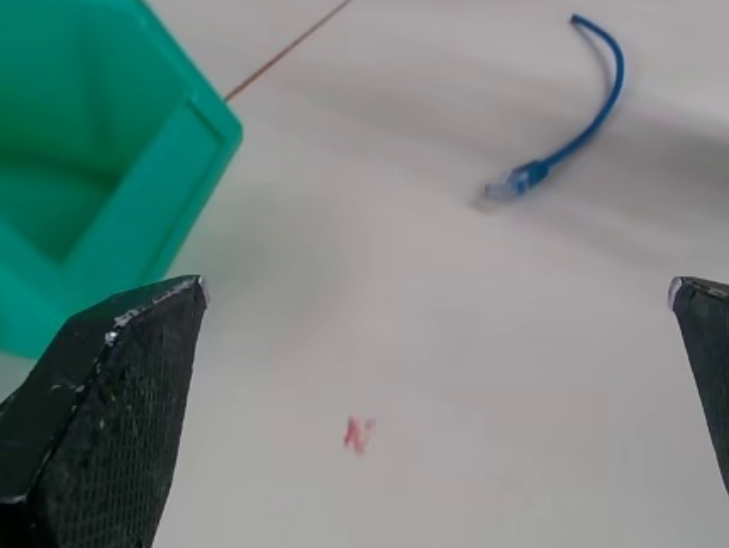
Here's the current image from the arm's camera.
Q1. How far off is point (350,436) from whoever took this picture? Round it. Tell me briefly.
A1. Roughly 0.21 m from the viewpoint.

Q2. Could you tell me how far apart point (192,173) and point (350,436) really are? Round it. Answer in a sentence.
A2. My estimate is 0.11 m.

Q3. distance from camera to point (275,75)? Round it. Answer in a sentence.
A3. It's roughly 0.35 m from the lens.

Q4. Compute the depth of point (724,391) in camera coordinates. Round it. Answer in a sentence.
A4. It's about 0.09 m away.

